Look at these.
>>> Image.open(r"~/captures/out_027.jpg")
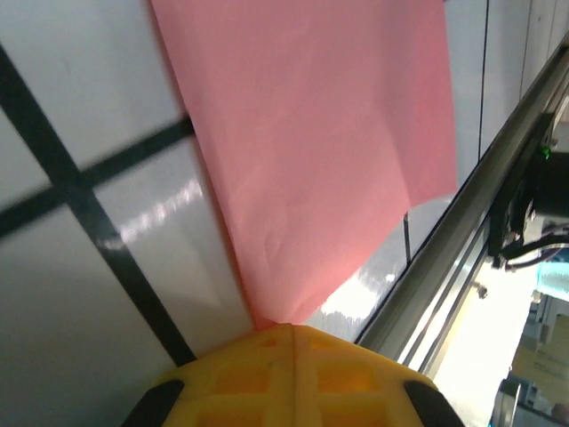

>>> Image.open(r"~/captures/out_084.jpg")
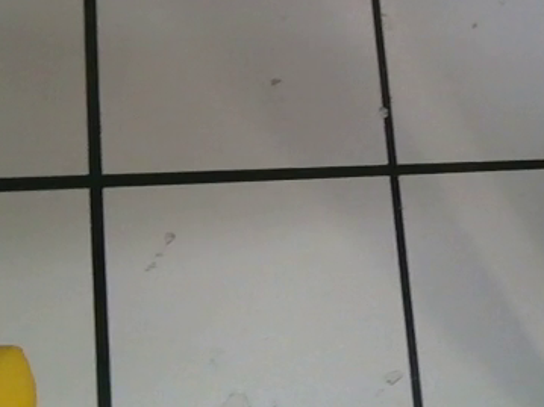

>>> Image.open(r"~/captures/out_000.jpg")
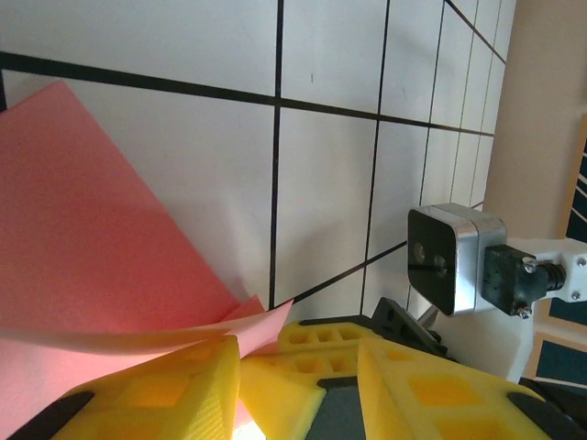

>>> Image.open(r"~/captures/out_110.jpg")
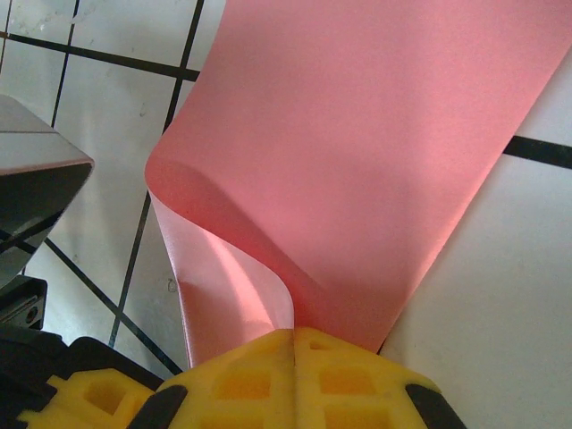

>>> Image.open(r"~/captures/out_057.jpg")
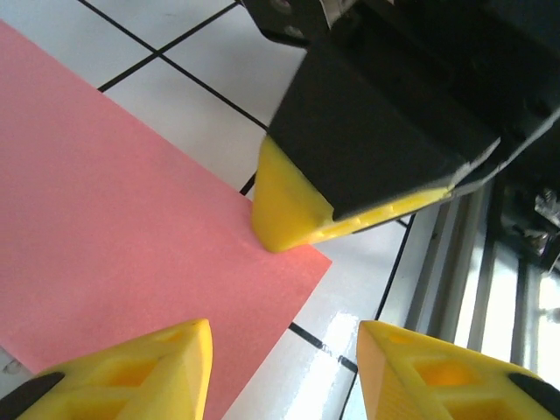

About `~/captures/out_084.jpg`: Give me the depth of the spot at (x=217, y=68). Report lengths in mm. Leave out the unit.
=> 194
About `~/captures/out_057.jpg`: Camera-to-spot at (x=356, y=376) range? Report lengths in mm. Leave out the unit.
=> 167
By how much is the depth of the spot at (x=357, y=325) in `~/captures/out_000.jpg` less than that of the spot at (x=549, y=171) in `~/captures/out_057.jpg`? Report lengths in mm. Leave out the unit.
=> 95
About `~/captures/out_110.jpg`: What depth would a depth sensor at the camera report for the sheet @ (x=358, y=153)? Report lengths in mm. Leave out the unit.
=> 88
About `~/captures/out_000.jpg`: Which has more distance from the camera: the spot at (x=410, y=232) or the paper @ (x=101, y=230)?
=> spot at (x=410, y=232)
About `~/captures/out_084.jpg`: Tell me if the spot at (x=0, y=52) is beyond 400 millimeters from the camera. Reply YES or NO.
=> NO
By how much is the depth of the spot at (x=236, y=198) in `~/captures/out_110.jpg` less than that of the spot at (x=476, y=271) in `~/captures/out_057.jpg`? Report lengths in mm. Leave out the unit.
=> 121
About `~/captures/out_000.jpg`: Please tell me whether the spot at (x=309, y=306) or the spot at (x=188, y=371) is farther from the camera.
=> spot at (x=309, y=306)
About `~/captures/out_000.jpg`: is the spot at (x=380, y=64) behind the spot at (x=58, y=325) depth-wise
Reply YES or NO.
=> YES
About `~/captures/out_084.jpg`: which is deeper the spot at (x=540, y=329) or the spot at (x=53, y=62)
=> spot at (x=540, y=329)
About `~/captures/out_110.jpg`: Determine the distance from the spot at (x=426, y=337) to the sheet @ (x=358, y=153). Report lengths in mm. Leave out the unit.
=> 46
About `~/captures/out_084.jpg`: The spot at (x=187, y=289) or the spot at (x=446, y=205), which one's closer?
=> spot at (x=187, y=289)
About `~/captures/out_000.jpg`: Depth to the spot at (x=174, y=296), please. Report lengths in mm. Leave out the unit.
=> 133
